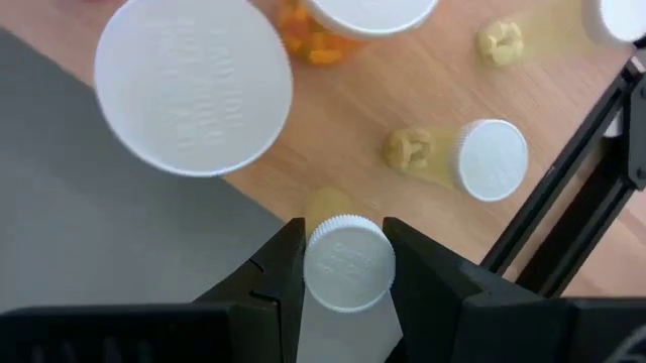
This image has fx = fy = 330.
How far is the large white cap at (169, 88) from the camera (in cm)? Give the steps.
True span ≈ 4.3 cm
Edges: (95, 88), (292, 88)
Apparent span = 292 - 95 = 197 px
Depth = focal length * true span / apparent span = 330 * 4.3 / 197 = 7.2 cm
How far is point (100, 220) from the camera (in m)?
0.174
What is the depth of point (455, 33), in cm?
15.8
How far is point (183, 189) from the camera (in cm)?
18.1
